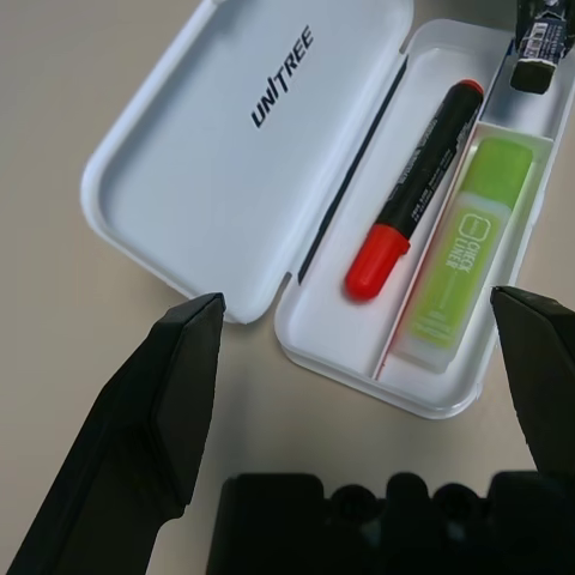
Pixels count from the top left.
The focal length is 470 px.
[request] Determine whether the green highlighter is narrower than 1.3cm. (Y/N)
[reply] N
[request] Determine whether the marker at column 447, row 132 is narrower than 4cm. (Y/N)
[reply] Y
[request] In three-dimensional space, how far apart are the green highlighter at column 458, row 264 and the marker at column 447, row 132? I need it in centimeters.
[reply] 6.8cm
